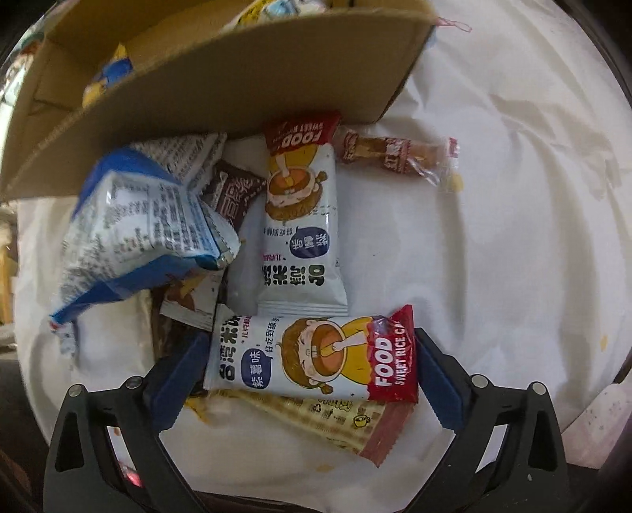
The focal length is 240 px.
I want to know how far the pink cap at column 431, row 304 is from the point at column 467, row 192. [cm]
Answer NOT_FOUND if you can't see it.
NOT_FOUND
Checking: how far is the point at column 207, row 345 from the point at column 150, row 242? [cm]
5.4 cm
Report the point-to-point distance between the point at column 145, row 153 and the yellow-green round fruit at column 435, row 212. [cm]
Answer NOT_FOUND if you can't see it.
NOT_FOUND
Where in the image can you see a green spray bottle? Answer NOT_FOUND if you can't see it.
NOT_FOUND
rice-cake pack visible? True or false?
true
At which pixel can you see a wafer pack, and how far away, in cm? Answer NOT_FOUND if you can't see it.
column 336, row 418, 9.1 cm
